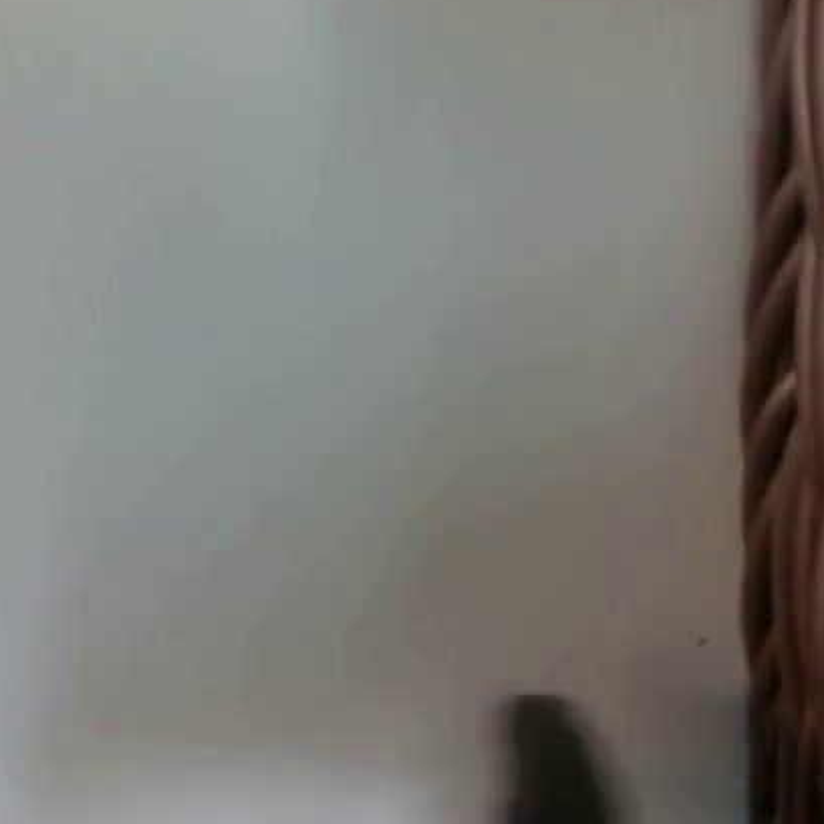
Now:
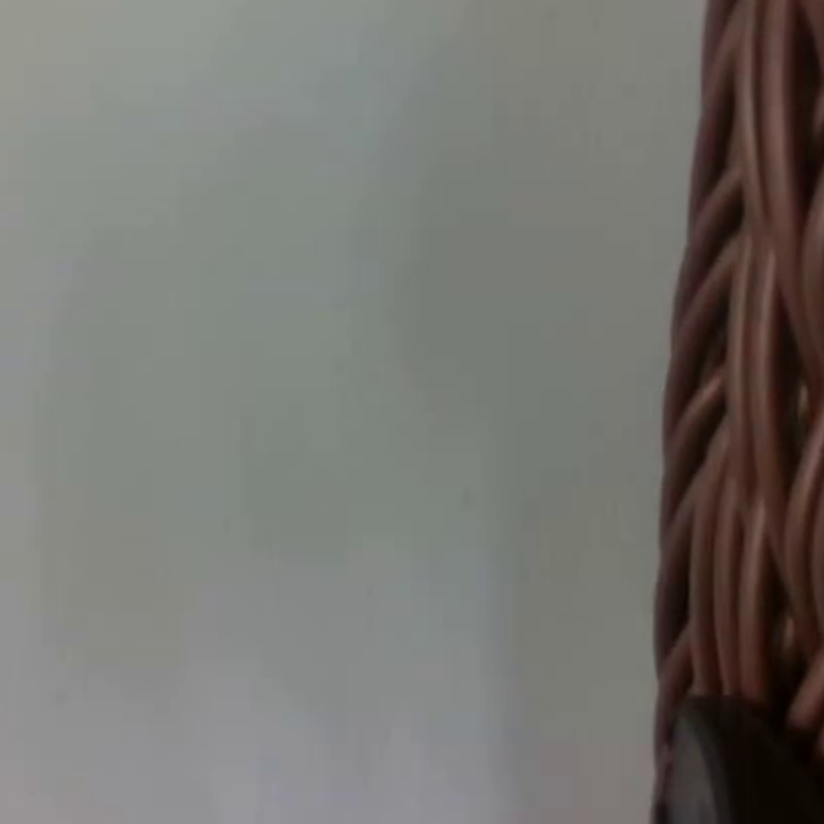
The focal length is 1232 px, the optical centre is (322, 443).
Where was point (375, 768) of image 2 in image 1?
out of view
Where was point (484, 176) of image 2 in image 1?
out of view
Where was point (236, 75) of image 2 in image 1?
out of view
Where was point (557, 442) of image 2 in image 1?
out of view
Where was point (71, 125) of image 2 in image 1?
out of view
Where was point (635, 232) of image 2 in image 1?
out of view
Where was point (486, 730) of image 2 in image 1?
out of view
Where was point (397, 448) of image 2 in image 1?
out of view
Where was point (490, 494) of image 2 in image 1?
out of view
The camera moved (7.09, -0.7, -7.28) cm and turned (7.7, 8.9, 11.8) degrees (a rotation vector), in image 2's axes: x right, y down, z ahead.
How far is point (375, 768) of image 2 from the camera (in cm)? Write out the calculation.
In image 1: out of view, so can't triangulate
Depth by eye ≈ 24.2 cm
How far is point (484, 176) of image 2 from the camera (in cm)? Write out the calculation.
In image 1: out of view, so can't triangulate
Depth by eye ≈ 25.6 cm
